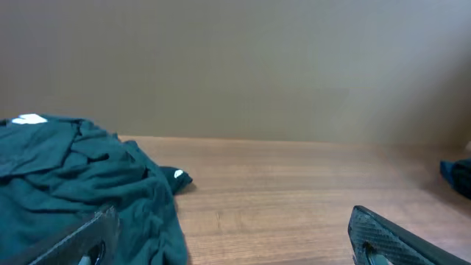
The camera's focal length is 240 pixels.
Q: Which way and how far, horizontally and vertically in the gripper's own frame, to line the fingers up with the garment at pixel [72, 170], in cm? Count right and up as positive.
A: [-22.2, -11.5]
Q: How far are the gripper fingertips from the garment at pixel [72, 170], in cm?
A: 31.7
